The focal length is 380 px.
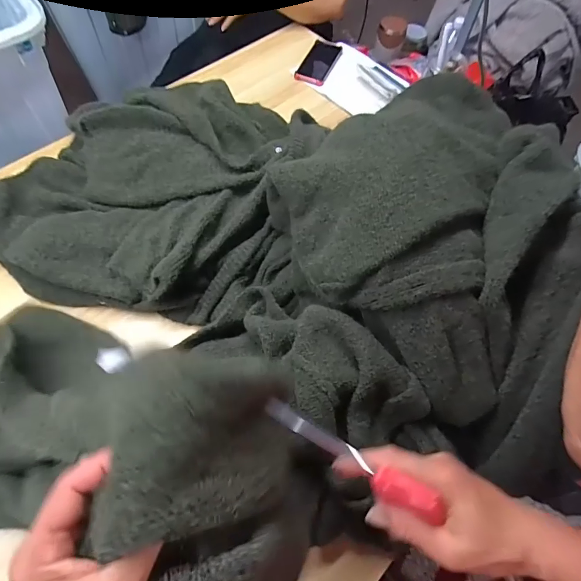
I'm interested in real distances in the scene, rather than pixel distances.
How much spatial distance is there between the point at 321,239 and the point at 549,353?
0.34m

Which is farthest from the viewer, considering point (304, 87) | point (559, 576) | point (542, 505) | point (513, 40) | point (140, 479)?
point (513, 40)

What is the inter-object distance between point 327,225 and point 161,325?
33.0 cm

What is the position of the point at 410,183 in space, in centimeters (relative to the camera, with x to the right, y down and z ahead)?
(15.1, -13.5, 47.5)

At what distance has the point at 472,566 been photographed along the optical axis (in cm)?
26.3

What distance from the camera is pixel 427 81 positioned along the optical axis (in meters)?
0.67

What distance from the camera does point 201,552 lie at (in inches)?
8.87

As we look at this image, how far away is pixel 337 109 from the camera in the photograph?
0.90 metres

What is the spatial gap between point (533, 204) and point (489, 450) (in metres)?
0.34

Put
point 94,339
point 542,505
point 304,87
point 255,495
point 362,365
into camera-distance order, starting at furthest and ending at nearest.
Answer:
point 304,87
point 542,505
point 94,339
point 362,365
point 255,495

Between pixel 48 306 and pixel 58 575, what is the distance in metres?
0.54

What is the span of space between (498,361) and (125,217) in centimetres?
65.0

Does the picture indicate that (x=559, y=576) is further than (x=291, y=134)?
No

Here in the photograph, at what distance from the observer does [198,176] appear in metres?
0.70

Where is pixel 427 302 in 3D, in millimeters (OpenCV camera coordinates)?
(167, 15, 461)

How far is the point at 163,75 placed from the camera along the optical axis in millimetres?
1162

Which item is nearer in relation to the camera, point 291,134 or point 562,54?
point 291,134

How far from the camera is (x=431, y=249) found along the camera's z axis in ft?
1.55

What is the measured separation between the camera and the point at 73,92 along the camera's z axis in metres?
1.79

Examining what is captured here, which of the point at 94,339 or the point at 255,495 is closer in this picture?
the point at 255,495

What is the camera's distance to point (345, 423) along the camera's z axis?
478 millimetres

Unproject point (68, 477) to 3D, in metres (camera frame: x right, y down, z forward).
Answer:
(-0.128, 0.108, 0.218)

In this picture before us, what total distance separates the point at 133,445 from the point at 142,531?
0.143ft
